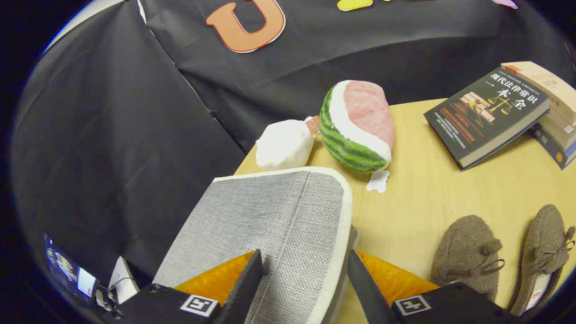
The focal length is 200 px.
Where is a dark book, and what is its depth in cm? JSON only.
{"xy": [471, 126], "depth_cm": 27.6}
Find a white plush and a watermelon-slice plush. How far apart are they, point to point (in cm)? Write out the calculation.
White plush: at (284, 143), depth ≈ 43.4 cm
Watermelon-slice plush: at (357, 128), depth ≈ 33.8 cm
Difference across the image ≈ 13.9 cm
Depth difference = 43.4 - 33.8 = 9.6 cm
Total distance = √(difference across the image² + depth difference²) = √(13.9² + 9.6²) = 16.9 cm
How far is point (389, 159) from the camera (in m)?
0.329
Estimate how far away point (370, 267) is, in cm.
10.7
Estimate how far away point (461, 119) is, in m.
0.302
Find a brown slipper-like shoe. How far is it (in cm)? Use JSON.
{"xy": [473, 239], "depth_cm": 15.7}
